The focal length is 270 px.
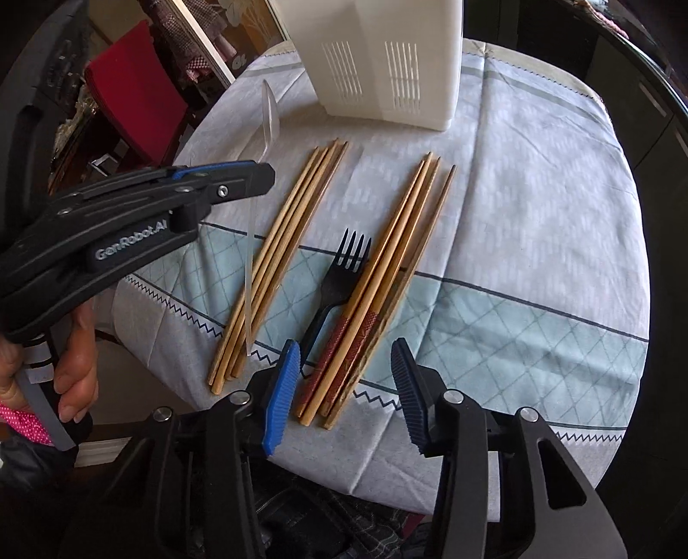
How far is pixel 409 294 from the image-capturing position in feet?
0.602

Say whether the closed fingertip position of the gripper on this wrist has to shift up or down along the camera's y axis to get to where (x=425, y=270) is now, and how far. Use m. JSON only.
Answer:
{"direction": "up", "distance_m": 0.046}

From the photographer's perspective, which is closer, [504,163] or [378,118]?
[504,163]

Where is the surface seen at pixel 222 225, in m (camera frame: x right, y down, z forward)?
(-0.118, -0.057, 0.239)

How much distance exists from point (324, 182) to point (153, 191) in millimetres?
171

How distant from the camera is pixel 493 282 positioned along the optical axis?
6.66 inches

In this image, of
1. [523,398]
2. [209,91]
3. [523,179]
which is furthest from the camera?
[209,91]

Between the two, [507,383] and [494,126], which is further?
[494,126]

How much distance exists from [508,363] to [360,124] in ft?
0.822

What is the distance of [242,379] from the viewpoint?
0.196 m

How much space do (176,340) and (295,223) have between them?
6.46 inches

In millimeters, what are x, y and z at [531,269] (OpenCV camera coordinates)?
(144, -11, 163)

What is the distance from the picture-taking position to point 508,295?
0.539 ft

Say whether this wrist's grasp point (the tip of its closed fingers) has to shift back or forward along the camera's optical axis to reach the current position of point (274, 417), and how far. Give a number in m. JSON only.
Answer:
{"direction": "back", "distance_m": 0.059}

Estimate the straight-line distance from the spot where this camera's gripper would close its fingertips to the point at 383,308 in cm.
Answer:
6.4

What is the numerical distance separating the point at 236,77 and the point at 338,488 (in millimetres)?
1174

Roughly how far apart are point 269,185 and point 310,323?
103 millimetres

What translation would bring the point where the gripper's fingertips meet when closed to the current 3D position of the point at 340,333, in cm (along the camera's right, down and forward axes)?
(-0.2, -0.2, 5.3)

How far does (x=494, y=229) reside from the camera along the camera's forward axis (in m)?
0.177

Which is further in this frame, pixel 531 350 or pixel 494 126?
pixel 494 126

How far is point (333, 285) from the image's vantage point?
19.6cm

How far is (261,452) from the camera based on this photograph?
2.24 inches

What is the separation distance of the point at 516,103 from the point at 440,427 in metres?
0.328

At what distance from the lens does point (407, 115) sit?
0.677 ft

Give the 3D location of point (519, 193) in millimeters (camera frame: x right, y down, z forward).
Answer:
(151, -77, 178)

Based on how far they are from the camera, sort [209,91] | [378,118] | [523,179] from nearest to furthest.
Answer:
1. [523,179]
2. [378,118]
3. [209,91]

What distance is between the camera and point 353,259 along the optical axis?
0.645 ft
